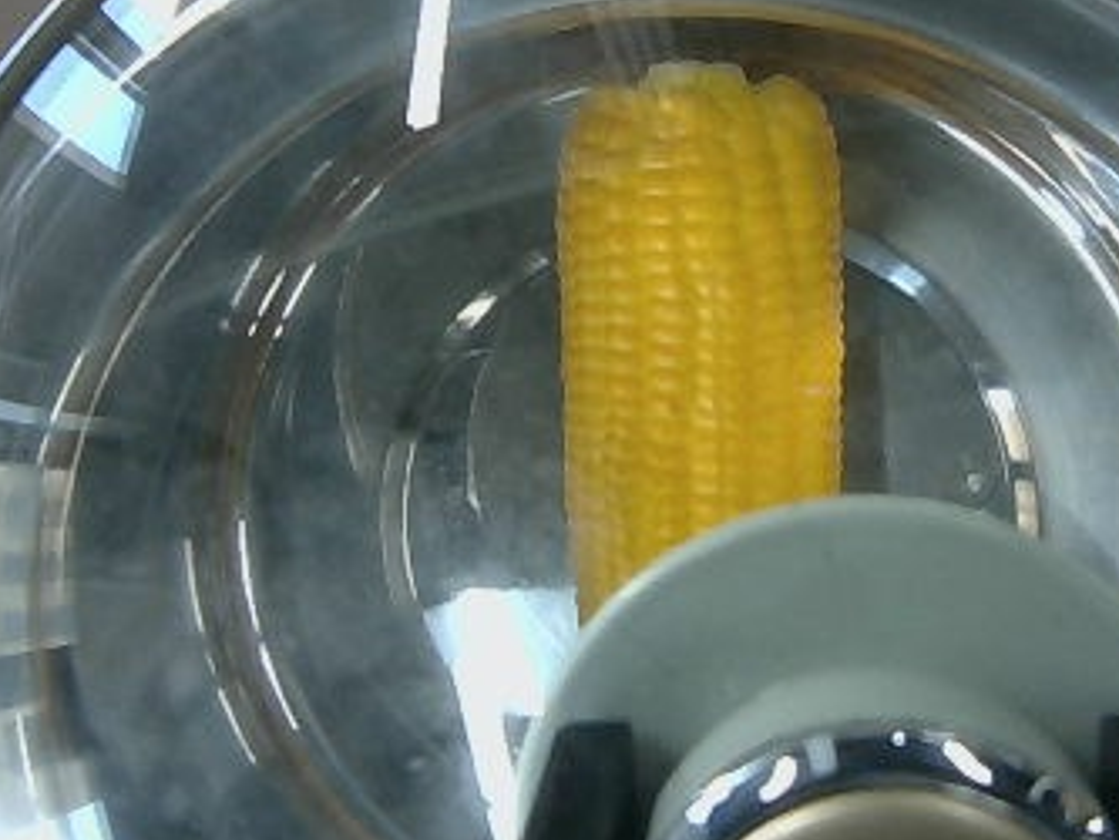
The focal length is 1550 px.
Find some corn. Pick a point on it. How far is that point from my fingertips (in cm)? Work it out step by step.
Where the fingertips would meet: at (864, 802), depth ≈ 16.0 cm
Corn: at (697, 176), depth ≈ 25.5 cm
Ahead = object depth − fingertip depth = 25.5 − 16.0 = 9.5 cm
Right of the fingertips ≈ -2.1 cm
Down from the fingertips ≈ -6.7 cm
Distance = √(ahead² + right² + down²) = √(9.5² + (-2.1)² + (-6.7)²) = 11.8 cm
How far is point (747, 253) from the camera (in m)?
0.257
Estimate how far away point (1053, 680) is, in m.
0.153
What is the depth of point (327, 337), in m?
0.286
